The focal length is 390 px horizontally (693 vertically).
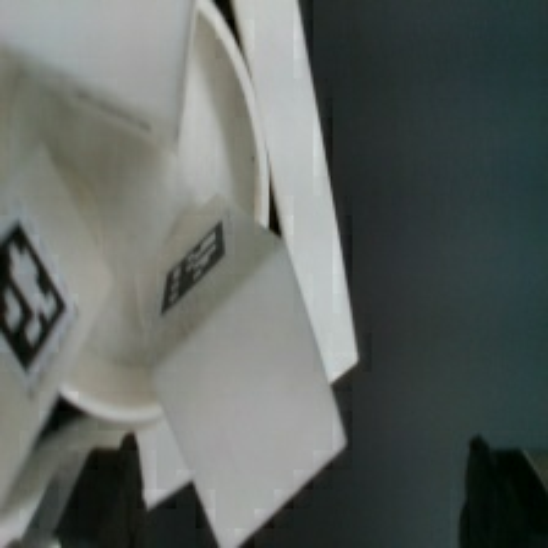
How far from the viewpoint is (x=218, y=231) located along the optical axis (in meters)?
0.122

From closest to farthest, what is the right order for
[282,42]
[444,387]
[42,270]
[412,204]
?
[42,270] → [282,42] → [412,204] → [444,387]

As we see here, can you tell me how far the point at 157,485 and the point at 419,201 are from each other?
0.463 ft

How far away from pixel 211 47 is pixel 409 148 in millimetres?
97

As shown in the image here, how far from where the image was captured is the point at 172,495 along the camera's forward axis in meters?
0.196

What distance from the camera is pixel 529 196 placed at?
20.0 centimetres

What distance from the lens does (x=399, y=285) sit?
0.196m

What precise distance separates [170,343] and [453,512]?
8.09 inches

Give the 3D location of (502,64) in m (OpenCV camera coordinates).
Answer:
(0.107, -0.055, 0.184)

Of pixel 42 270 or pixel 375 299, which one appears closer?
pixel 42 270

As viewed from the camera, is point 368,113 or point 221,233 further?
point 368,113

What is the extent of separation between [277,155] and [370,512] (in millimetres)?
139

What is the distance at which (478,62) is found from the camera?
7.15 inches

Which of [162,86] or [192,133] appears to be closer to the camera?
[162,86]

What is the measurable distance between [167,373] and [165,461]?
0.271 feet

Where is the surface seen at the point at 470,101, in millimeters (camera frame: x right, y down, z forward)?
(92, -45, 185)

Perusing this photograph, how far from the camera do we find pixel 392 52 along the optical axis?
174 mm

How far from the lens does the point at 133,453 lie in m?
0.080

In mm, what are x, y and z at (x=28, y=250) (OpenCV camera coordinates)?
(-73, -3, 114)

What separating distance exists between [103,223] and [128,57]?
9.6cm

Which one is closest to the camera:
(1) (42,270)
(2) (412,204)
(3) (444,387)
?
(1) (42,270)

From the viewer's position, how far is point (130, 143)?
15.6cm

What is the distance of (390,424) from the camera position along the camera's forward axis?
21.2 centimetres
